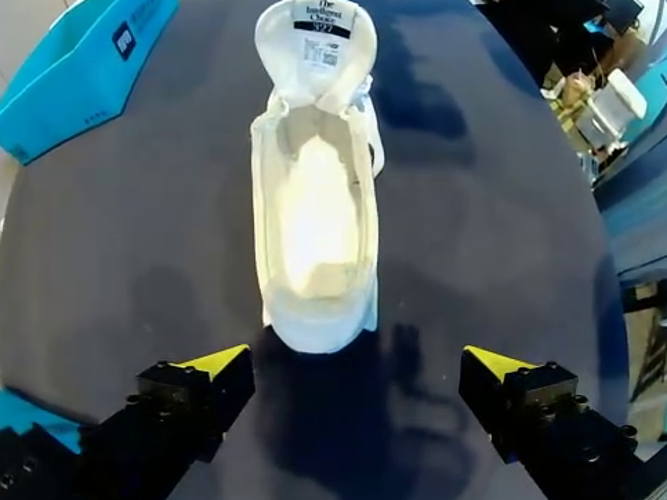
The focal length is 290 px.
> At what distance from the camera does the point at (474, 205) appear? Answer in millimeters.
268
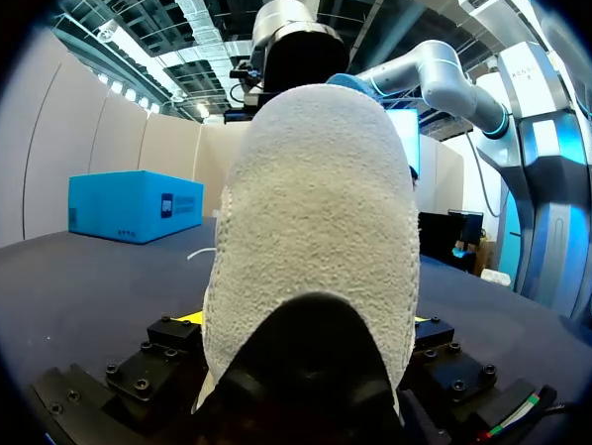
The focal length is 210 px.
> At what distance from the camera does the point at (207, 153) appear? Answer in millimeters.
2405
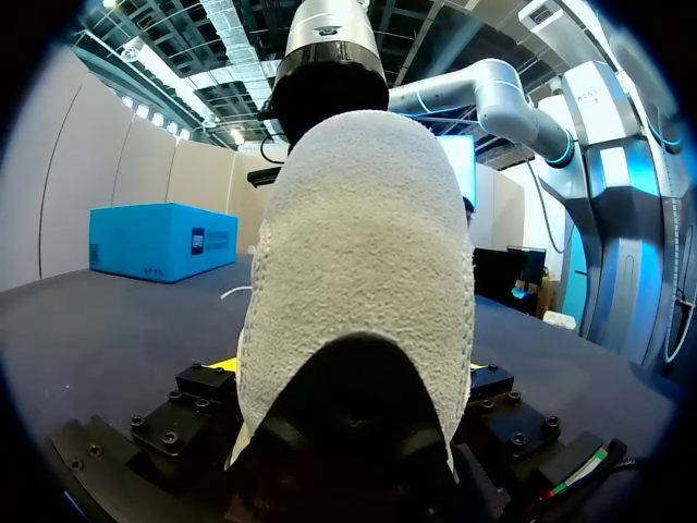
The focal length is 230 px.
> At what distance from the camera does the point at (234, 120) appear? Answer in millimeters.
4295
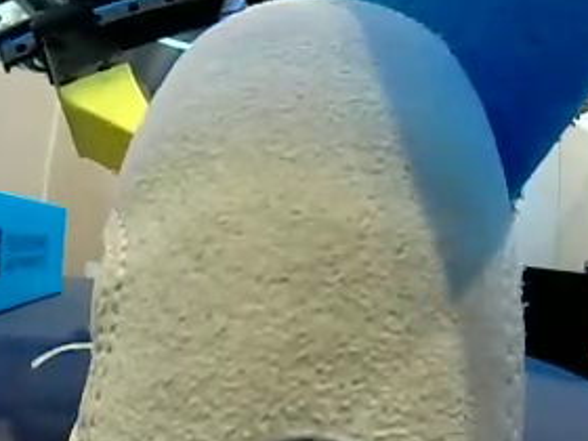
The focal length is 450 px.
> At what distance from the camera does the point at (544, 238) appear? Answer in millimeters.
2285
